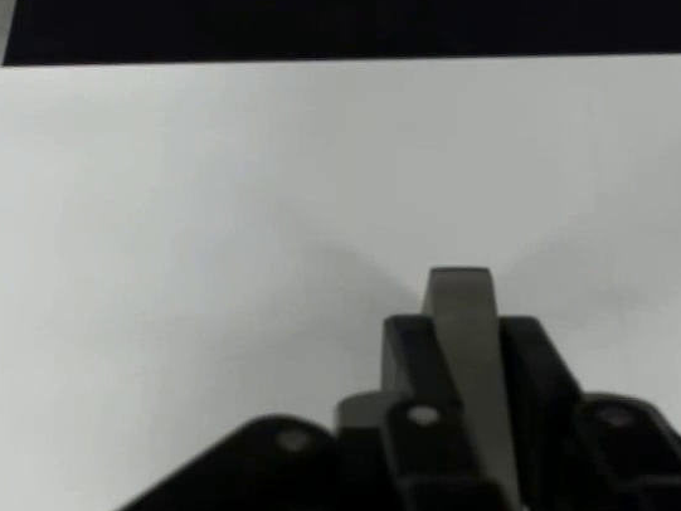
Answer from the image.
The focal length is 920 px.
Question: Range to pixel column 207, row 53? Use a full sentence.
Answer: Looking through the camera, pixel column 207, row 53 is about 396 mm away.

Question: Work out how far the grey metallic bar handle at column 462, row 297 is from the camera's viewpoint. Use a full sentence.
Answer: Looking through the camera, the grey metallic bar handle at column 462, row 297 is about 173 mm away.

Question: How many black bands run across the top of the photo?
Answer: There is one black band.

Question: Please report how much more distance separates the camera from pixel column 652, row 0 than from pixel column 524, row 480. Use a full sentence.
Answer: Relative to pixel column 524, row 480, pixel column 652, row 0 is further back by 270 mm.

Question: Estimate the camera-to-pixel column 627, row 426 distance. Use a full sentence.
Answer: The range from the camera to pixel column 627, row 426 is 127 mm.

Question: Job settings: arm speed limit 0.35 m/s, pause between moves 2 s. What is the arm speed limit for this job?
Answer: 0.35 m/s

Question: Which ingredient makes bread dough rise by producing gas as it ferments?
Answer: Yeast

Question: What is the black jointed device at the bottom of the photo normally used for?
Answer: Grasping and holding objects

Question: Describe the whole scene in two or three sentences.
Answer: A dark mechanical gripper reaches in from the bottom of the view, with a grey bar-shaped piece between its black parts. Behind it is a plain, pale surface with soft shadows. A black band runs along the top edge.

